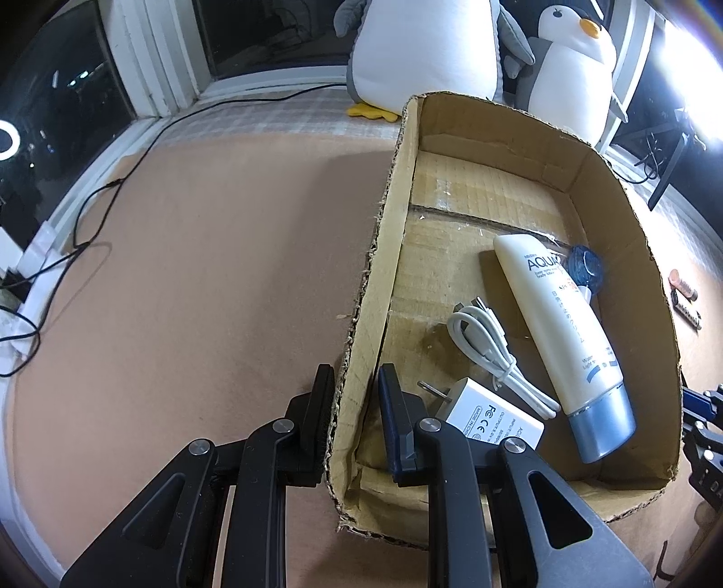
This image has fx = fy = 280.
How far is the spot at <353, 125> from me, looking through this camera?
about 251 mm

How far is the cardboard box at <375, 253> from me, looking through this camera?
about 96 mm

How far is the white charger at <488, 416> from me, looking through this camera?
about 97 mm

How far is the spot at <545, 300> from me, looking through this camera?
about 121 mm

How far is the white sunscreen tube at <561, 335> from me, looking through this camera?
about 109 mm

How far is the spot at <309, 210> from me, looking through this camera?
about 190 mm

